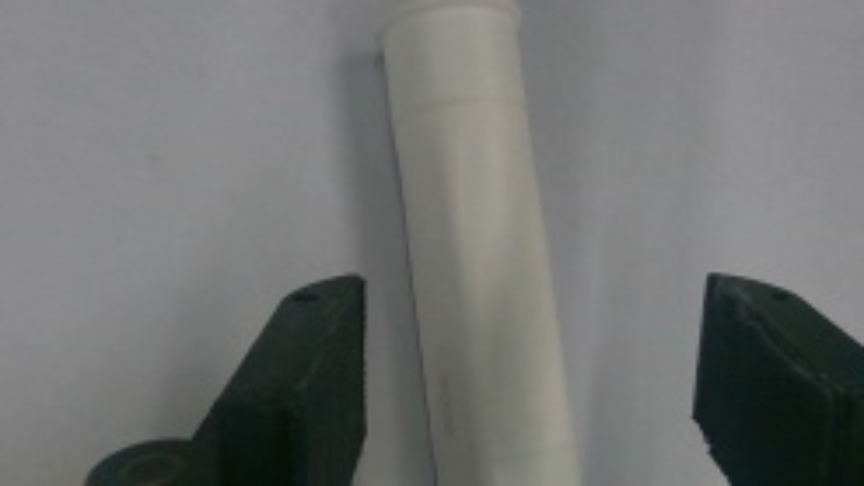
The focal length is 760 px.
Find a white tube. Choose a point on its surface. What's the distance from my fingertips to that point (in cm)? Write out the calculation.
Where the fingertips would meet: at (523, 347), depth ≈ 11.2 cm
White tube: at (477, 246), depth ≈ 12.3 cm
Forward = object depth - fingertip depth = 12.3 - 11.2 = 1.1 cm
Right of the fingertips ≈ -0.6 cm
Down from the fingertips ≈ -1.5 cm
Distance = √(forward² + right² + down²) = √(1.1² + (-0.6)² + (-1.5)²) = 2.0 cm
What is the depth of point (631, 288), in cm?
16.5
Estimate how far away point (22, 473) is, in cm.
10.9
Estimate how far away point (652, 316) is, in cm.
16.6
